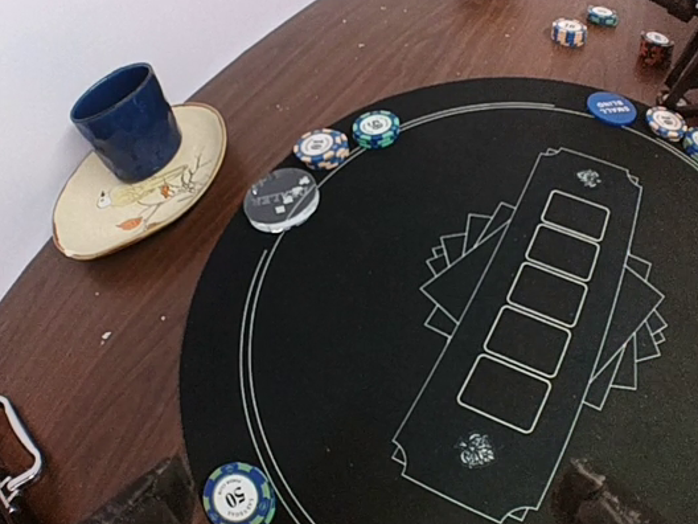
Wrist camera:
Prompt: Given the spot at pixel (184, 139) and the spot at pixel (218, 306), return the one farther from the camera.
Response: The spot at pixel (184, 139) is more distant.

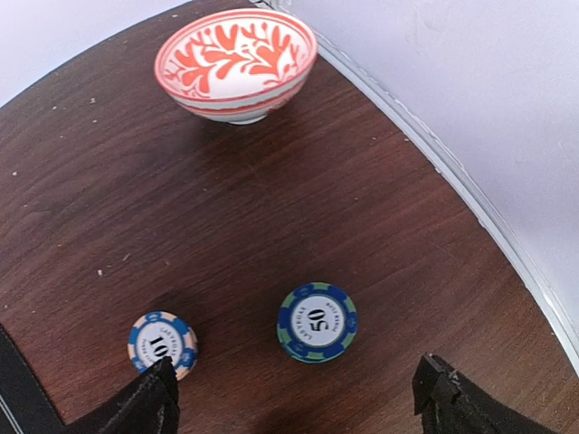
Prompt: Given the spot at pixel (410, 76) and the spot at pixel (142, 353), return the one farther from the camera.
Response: The spot at pixel (410, 76) is more distant.

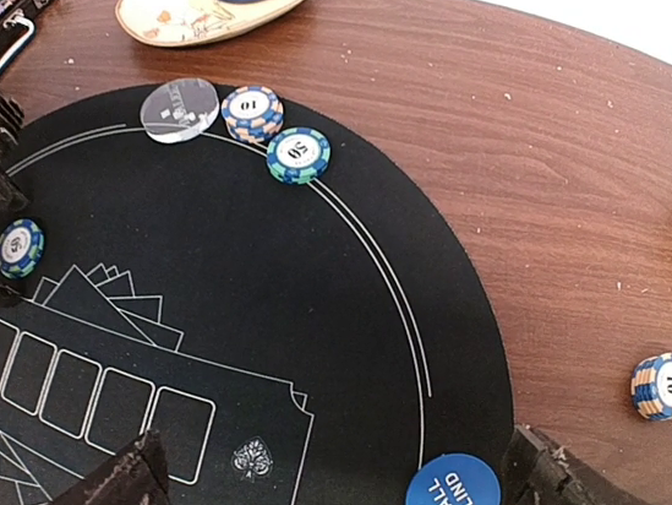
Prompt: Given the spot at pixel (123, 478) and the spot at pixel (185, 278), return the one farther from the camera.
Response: The spot at pixel (185, 278) is more distant.

